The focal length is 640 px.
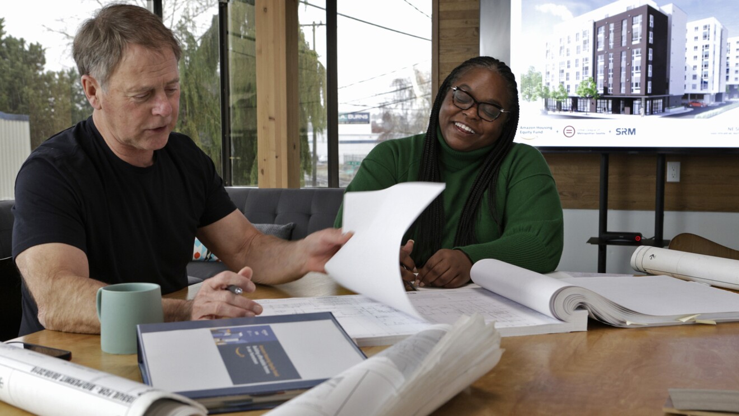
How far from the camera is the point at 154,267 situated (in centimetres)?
142

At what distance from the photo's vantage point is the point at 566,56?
347cm

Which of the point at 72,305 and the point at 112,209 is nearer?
the point at 72,305

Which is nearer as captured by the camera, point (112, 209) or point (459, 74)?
point (112, 209)

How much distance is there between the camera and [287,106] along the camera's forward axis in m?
3.90

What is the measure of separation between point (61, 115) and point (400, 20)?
216cm

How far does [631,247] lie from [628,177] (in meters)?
0.39

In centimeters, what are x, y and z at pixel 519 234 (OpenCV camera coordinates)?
(36, 6, 153)

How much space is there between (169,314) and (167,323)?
182mm

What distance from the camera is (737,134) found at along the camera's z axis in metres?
3.26

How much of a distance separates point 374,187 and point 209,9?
3272 mm

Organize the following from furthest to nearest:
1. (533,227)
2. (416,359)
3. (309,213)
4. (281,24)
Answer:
1. (281,24)
2. (309,213)
3. (533,227)
4. (416,359)

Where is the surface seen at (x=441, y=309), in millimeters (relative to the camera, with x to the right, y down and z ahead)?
(117, 164, 1042)

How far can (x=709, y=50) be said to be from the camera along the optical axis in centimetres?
326

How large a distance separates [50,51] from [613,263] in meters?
3.41

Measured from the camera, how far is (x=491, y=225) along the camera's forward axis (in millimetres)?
1693

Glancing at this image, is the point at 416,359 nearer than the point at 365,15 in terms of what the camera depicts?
Yes

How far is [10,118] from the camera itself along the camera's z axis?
3.41m

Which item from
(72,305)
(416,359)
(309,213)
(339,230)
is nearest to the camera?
(416,359)

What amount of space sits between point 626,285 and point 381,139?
312 centimetres

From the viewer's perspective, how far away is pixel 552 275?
1402mm

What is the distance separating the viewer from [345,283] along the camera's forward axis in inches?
44.9

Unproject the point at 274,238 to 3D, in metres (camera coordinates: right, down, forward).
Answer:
(-0.23, 0.07, 1.51)
